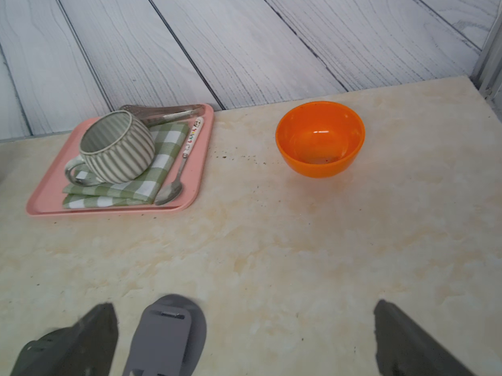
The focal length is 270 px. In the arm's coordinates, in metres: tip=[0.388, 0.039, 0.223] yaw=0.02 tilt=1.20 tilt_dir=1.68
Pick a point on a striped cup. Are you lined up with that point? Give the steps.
Striped cup: pixel (116, 155)
Spot straight below the gripper: (295, 374)
Error right in the image ~ -0.216 m
Error up in the image ~ 0.223 m
Image right, in the arm's axes = (cos(yaw), sin(yaw)) = (cos(0.02), sin(0.02)) = (1.000, 0.020)
Image up, in the arm's axes = (-sin(yaw), cos(yaw)) = (-0.020, 1.000)
Move = error right * image right + error up * image up = -0.216 * (1.000, 0.020) + 0.223 * (-0.020, 1.000) = (-0.220, 0.219) m
New position = tip + move = (0.388, 0.039) + (-0.220, 0.219) = (0.168, 0.258) m
Distance to move = sqrt((-0.220)**2 + 0.219**2) = 0.310 m
Lined up (within 0.02 m)? 0.310 >= 0.02, so no
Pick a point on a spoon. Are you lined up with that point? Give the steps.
Spoon: pixel (169, 192)
Spot straight below the gripper: (295, 374)
Error right in the image ~ -0.157 m
Error up in the image ~ 0.196 m
Image right, in the arm's axes = (cos(yaw), sin(yaw)) = (cos(0.02), sin(0.02)) = (1.000, 0.020)
Image up, in the arm's axes = (-sin(yaw), cos(yaw)) = (-0.020, 1.000)
Move = error right * image right + error up * image up = -0.157 * (1.000, 0.020) + 0.196 * (-0.020, 1.000) = (-0.161, 0.193) m
New position = tip + move = (0.388, 0.039) + (-0.161, 0.193) = (0.227, 0.232) m
Distance to move = sqrt((-0.161)**2 + 0.193**2) = 0.251 m
Lined up (within 0.02 m)? 0.251 >= 0.02, so no
